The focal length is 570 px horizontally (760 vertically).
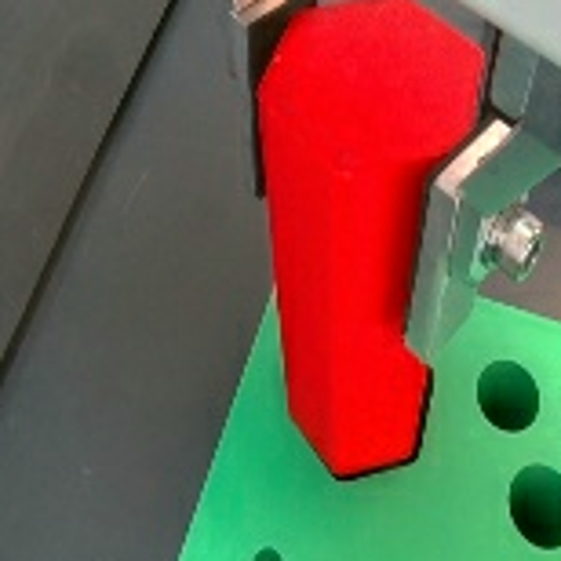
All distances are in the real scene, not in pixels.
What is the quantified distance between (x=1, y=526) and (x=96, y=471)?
0.141 feet

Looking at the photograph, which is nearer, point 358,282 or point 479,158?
point 479,158

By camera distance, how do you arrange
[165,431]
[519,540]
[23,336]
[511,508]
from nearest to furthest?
[519,540] → [511,508] → [165,431] → [23,336]

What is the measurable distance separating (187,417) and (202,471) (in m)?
0.02

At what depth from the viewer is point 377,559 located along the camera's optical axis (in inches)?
6.95

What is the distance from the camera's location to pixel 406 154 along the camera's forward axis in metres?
0.11

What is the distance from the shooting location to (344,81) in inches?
4.97

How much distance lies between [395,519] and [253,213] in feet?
0.55

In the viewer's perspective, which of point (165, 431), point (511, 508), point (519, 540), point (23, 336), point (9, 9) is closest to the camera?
point (519, 540)

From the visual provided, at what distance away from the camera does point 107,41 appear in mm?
356

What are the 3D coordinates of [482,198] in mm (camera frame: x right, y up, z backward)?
(36, 11, -101)

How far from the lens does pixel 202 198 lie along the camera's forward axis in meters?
0.32

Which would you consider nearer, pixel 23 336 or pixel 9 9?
pixel 23 336

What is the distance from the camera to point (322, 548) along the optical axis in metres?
0.18

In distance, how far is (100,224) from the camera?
0.32 meters

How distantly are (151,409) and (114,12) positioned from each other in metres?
0.20

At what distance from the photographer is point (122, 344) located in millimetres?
285

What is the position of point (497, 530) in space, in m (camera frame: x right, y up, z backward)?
(0.070, -0.061, -0.176)

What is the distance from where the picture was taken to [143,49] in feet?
1.22

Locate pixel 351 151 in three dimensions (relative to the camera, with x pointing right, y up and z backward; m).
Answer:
(0.014, 0.019, -0.113)

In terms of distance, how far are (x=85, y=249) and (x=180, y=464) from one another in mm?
113

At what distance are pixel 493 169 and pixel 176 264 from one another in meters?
0.22

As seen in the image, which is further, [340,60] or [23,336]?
[23,336]
